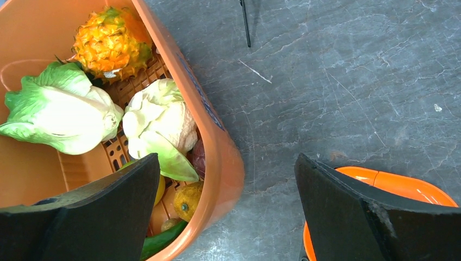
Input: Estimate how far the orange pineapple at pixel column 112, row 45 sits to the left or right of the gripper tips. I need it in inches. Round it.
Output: 6 in left
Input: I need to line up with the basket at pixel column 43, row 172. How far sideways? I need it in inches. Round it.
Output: 10 in left
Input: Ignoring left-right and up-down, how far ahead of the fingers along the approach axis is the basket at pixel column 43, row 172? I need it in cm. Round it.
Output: 8 cm
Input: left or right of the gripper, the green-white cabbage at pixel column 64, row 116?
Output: Left
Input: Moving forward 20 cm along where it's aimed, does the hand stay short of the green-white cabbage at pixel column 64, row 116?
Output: No
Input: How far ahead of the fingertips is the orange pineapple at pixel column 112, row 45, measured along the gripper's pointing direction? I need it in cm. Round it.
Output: 21 cm
